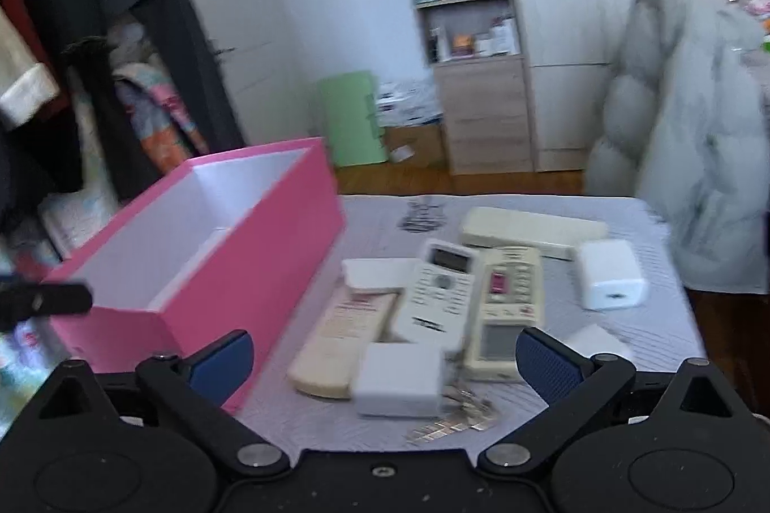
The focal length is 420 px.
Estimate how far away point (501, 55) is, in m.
1.84
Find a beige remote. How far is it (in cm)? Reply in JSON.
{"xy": [341, 341], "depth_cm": 31.9}
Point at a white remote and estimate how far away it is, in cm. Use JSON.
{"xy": [437, 293], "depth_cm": 33.8}
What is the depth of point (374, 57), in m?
2.23
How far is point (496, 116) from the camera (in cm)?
199.0
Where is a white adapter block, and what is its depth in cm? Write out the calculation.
Position in the image: (400, 381)
Edge pixels: (353, 378), (444, 382)
Apparent size = sqrt((444 - 353)**2 + (382 - 378)**2) = 91 px
Physical size ~ 6.0 cm
Depth = focal length * physical size / apparent size = 420 * 6.0 / 91 = 27.7 cm
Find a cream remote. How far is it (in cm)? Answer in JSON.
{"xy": [508, 310], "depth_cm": 31.4}
